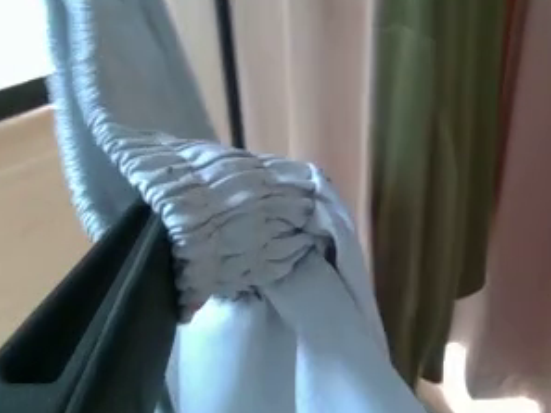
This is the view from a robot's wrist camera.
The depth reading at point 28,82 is 2040 millimeters.
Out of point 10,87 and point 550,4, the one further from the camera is point 10,87.
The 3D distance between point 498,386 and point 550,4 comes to 673 millimeters.
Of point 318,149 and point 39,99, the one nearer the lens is point 318,149.
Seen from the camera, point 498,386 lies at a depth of 997 millimeters.
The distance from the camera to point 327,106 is 927 millimeters.
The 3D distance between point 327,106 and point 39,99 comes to 1380 millimeters.
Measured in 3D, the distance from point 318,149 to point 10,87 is 1368 millimeters.
